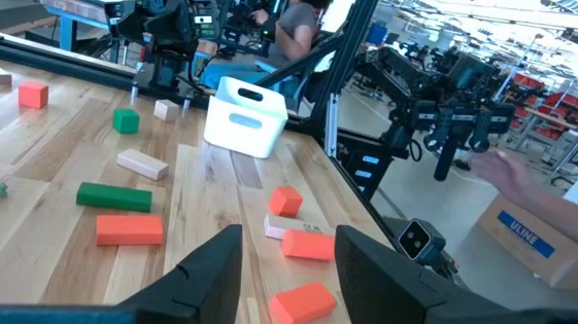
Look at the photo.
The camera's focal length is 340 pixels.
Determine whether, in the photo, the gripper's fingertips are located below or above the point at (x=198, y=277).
above
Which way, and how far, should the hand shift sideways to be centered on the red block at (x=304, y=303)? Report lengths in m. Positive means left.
-0.027
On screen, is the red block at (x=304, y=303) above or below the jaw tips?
below
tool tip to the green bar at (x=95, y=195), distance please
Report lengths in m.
0.307
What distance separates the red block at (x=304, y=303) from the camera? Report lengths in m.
0.310
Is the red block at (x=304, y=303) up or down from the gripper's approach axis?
down
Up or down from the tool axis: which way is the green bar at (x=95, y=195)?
down
